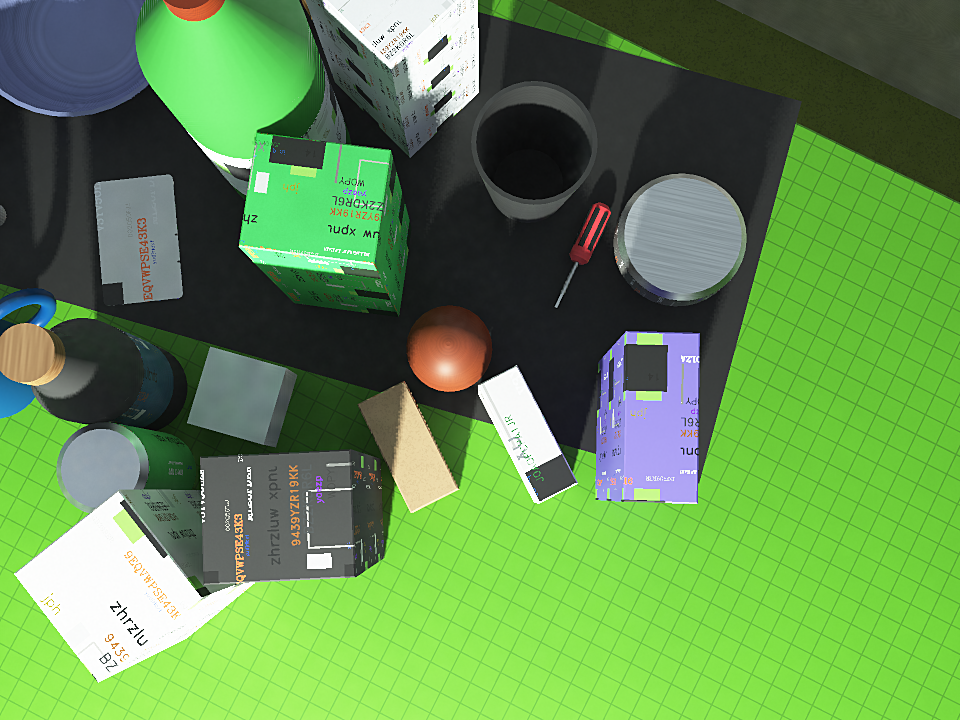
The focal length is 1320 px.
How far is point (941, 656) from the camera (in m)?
0.870
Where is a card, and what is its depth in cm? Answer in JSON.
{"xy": [138, 240], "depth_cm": 89.8}
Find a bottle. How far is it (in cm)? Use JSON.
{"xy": [95, 373], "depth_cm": 71.9}
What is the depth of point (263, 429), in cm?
83.5
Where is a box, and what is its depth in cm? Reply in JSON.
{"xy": [408, 446], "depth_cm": 84.6}
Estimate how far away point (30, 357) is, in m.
0.658
